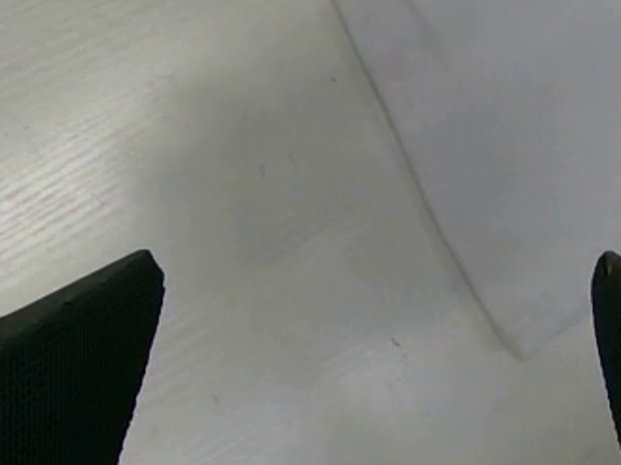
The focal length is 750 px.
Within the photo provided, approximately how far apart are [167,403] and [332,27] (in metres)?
0.180

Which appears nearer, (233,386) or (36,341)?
(36,341)

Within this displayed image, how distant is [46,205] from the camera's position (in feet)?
1.053

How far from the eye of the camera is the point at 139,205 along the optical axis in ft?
1.068

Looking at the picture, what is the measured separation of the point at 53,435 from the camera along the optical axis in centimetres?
11.0

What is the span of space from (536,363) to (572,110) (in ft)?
0.412

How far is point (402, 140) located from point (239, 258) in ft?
0.293

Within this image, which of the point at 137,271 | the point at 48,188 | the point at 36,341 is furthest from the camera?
the point at 48,188

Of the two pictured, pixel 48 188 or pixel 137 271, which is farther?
pixel 48 188

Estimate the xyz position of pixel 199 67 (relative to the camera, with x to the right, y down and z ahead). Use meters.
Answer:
(-0.047, -0.071, 0.320)

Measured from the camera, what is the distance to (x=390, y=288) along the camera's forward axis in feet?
1.134

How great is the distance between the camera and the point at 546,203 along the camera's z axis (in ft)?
1.147

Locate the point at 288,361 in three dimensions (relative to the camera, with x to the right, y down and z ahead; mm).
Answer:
(-9, 58, 344)

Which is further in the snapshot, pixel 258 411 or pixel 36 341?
pixel 258 411

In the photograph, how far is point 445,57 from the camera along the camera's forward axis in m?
0.333

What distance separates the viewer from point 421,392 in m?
0.355

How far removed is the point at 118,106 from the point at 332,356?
14.4 cm

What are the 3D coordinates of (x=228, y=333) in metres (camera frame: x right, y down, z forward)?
(-0.035, 0.044, 0.339)

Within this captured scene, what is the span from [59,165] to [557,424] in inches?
10.35

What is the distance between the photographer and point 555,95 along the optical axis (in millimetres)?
342

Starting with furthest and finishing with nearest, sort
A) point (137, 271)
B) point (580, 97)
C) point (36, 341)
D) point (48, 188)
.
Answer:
point (580, 97) → point (48, 188) → point (137, 271) → point (36, 341)

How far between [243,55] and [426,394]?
0.178 meters

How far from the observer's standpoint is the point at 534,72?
13.35 inches
